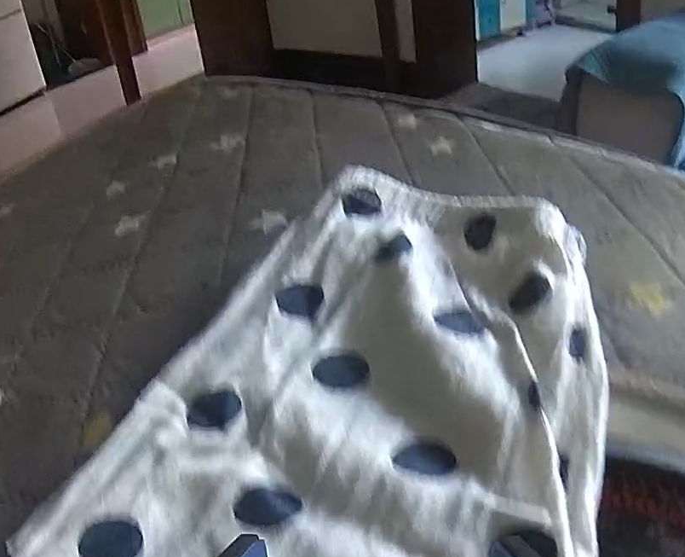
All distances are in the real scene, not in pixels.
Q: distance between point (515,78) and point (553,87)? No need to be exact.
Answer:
about 0.2 m
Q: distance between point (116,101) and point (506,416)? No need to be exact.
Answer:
about 3.6 m
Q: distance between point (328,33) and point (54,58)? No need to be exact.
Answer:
about 2.4 m
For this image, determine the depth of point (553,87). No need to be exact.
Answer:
about 2.4 m
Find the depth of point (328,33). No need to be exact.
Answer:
about 2.5 m
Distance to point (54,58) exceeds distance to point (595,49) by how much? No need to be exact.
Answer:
about 2.8 m
